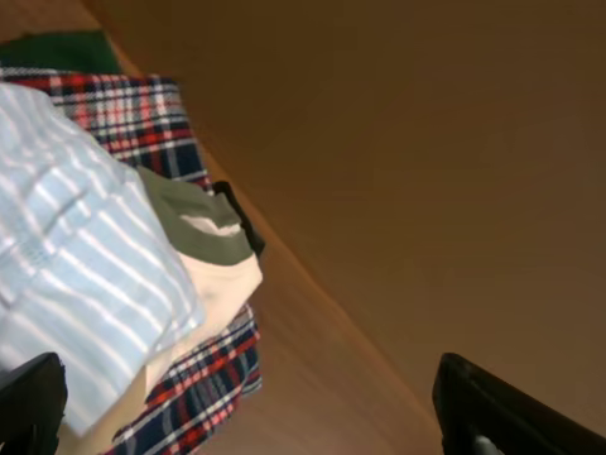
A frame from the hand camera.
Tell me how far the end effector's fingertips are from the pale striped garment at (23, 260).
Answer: roughly 4.3 inches
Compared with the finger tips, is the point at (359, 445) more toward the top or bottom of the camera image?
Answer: bottom
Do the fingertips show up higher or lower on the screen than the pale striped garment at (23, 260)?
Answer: lower
